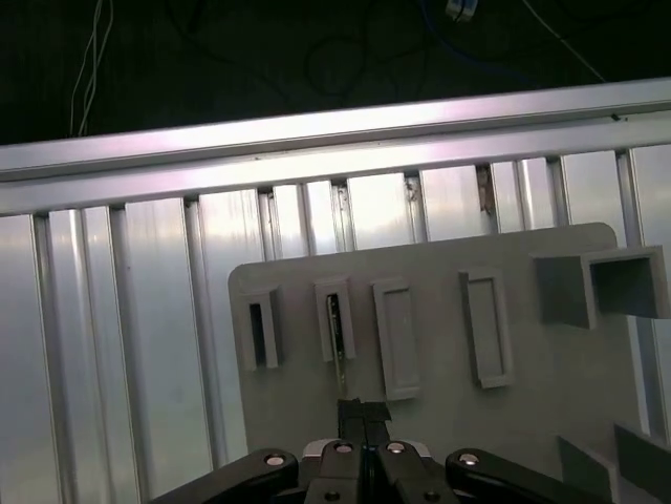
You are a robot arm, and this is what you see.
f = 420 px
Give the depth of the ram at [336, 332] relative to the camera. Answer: 0.195 m
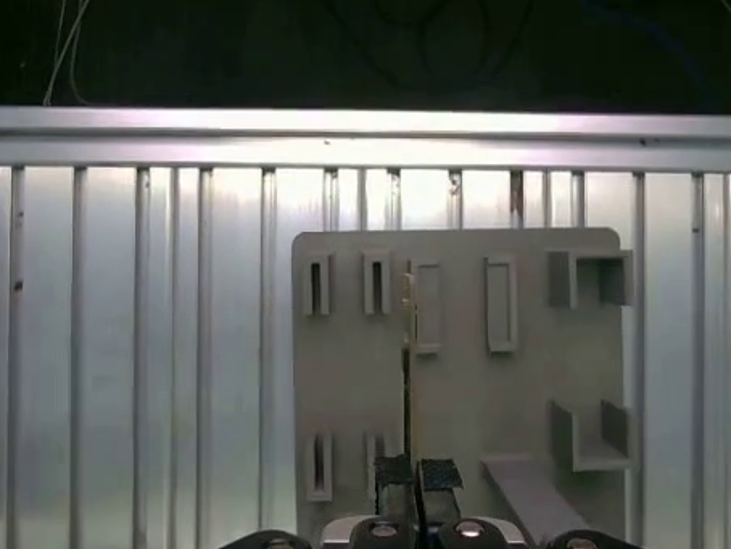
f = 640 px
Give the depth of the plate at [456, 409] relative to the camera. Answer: 0.403 m
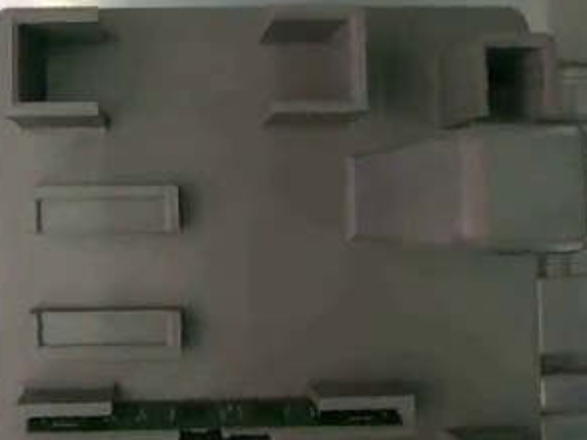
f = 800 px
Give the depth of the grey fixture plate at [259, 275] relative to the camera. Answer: 0.314 m
